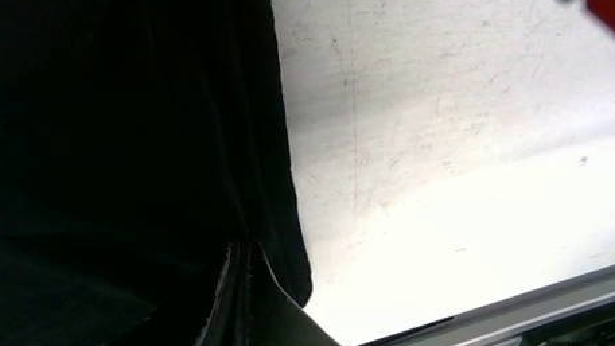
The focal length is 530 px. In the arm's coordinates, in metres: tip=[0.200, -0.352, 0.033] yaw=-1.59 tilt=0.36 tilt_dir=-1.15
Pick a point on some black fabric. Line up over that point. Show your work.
Black fabric: at (59, 120)
Going straight down, the gripper lands at: (237, 225)
Gap right in the picture ≈ -0.039 m
Gap up in the picture ≈ 0.044 m
Picture right, in the arm's axes = (cos(yaw), sin(yaw)) = (cos(-1.59), sin(-1.59)) = (-0.019, -1.000)
Picture up, in the arm's axes = (-sin(yaw), cos(yaw)) = (1.000, -0.019)
Move = gap right * picture right + gap up * picture up = -0.039 * (-0.019, -1.000) + 0.044 * (1.000, -0.019) = (0.045, 0.038) m
New position = tip + move = (0.200, -0.352) + (0.045, 0.038) = (0.245, -0.314) m
Distance to move = sqrt(0.045^2 + 0.038^2) = 0.059 m
Lined up before the move (within 0.02 m)? 0.059 >= 0.02, so no
